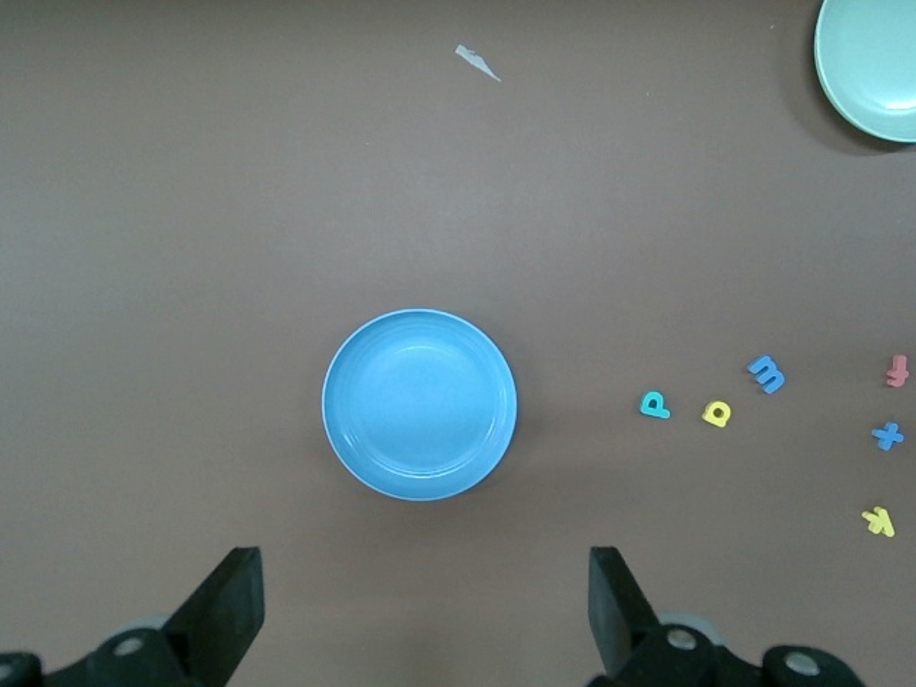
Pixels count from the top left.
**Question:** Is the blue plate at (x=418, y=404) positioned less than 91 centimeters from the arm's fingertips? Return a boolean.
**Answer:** True

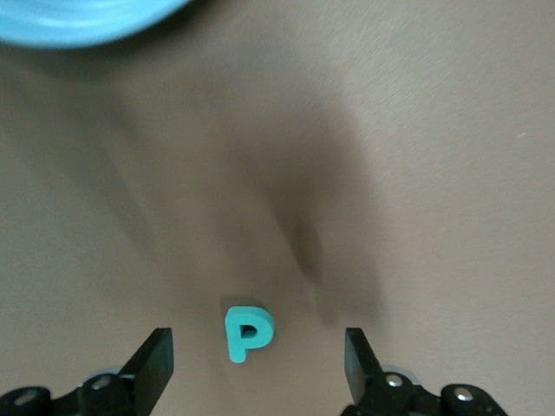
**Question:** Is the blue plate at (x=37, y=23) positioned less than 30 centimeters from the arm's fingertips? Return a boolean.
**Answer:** True

